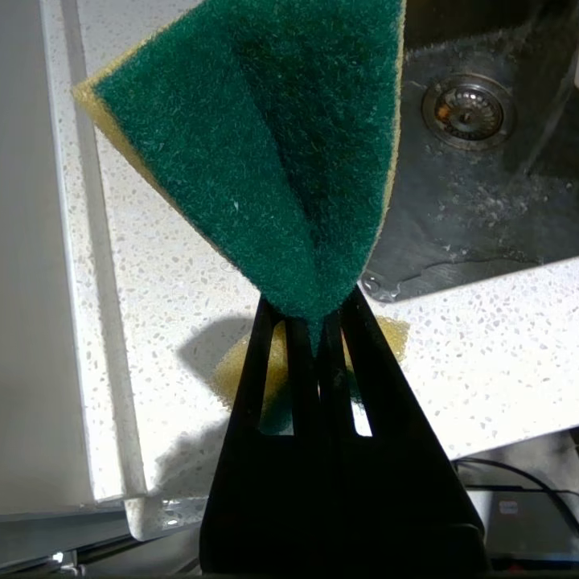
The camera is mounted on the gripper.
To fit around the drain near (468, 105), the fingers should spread 4.5 inches.
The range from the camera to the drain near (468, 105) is 26.3 inches.
